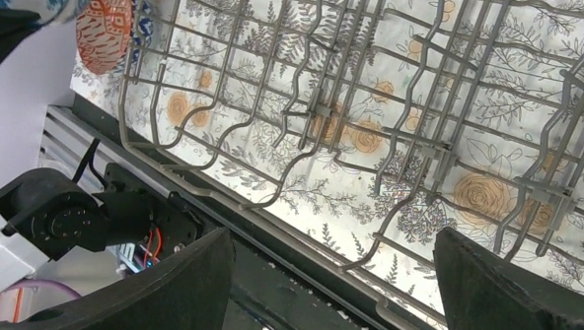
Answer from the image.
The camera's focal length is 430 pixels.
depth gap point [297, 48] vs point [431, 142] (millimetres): 102
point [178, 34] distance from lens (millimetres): 518
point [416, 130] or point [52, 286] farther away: point [52, 286]
